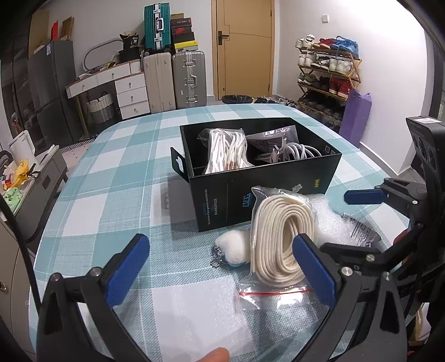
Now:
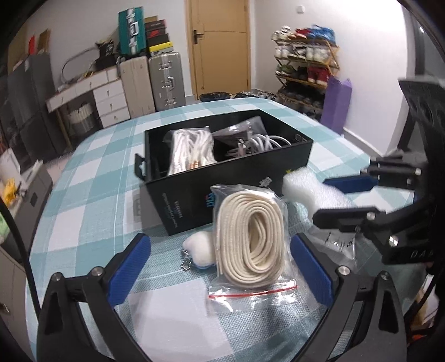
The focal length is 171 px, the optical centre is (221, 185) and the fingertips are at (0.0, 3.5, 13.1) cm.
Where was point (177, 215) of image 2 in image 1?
[213, 212]
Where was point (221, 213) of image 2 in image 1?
[259, 213]
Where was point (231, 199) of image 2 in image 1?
[270, 201]
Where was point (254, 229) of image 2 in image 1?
[287, 231]
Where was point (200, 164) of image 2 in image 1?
[237, 165]
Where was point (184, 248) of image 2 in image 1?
[216, 245]
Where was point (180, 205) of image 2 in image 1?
[218, 203]
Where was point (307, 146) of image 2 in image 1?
[335, 158]
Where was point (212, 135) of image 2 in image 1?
[246, 138]
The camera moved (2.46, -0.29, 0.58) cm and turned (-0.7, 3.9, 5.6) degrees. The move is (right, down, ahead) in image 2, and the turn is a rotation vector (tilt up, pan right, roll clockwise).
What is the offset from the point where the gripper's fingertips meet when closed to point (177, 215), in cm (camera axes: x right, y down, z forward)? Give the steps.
Match in image 1: (213, 212)
Lens distortion: small
Without the rotation = (213, 212) rotated by (0.7, -3.9, -5.6) degrees = (204, 211)
Disparity in x = 204 - 177 = 27 px
Pixels from centre = 204 - 221 = -17 px
Depth = (focal length · move right - pixels from centre · move ahead) / disparity = (171 · 2.46 - (-17) · 0.58) / 27 = (420.66 - (-9.86)) / 27 = 430.52 / 27 = 15.9 cm
Right of the camera ≈ -4.3 cm
Down from the camera ≈ 2.9 cm
From the fingertips = (right, down, depth) - fingertips = (-4.3, 2.9, 15.9) - (0.0, 3.5, 13.1) = (-4.3, -0.6, 2.8) cm
Would the fingertips close on that exact spot? no
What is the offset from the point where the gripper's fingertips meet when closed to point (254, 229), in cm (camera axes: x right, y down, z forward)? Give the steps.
Match in image 1: (287, 231)
Lens distortion: too large to triangulate
Depth by eye ≈ 13.2 cm
Right of the camera ≈ 2.6 cm
Down from the camera ≈ 3.6 cm
From the fingertips = (right, down, depth) - fingertips = (2.6, 3.6, 13.2) - (0.0, 3.5, 13.1) = (2.6, 0.1, 0.1) cm
Would the fingertips close on that exact spot? maybe
